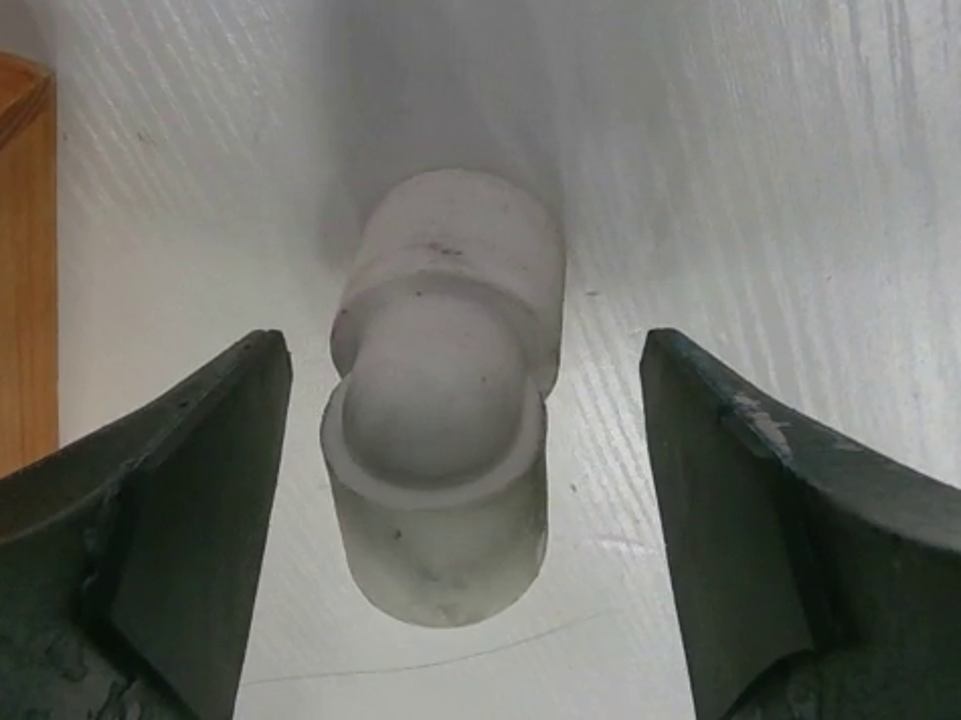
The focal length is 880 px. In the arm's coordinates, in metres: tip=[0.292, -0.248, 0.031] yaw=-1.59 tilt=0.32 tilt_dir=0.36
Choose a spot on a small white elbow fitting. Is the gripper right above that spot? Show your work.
Small white elbow fitting: pixel (446, 332)
Where the gripper would land: (463, 348)
Gap right in the image ≈ 0.001 m
Gap up in the image ≈ 0.020 m
Image right, in the arm's axes = (cos(yaw), sin(yaw)) = (cos(-1.59), sin(-1.59)) = (-0.019, -1.000)
Image up, in the arm's axes = (-sin(yaw), cos(yaw)) = (1.000, -0.019)
Move = gap right × image right + gap up × image up = 0.001 × (-0.019, -1.000) + 0.020 × (1.000, -0.019) = (0.020, -0.001) m
Goal = tip + move = (0.292, -0.248) + (0.020, -0.001) = (0.312, -0.249) m
Length of the move = √(0.020² + (-0.001)²) = 0.02002 m
Lined up (within 0.02 m)? 0.02002 ≥ 0.02, so no
